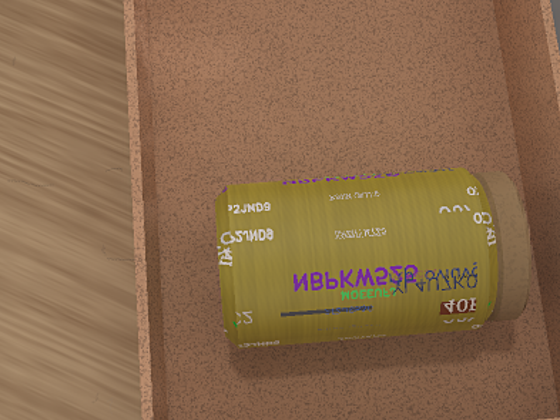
which one is more distant the jar at column 371, row 255 or the surface at column 232, row 83 Answer: The surface at column 232, row 83.
Depth estimate for the surface at column 535, row 103, please. Answer: 0.475 metres.
farther from camera: the surface at column 215, row 26 than the surface at column 133, row 160? Answer: Yes.
Please report the distance between the lens and the surface at column 208, row 56. Answer: 0.520 metres.
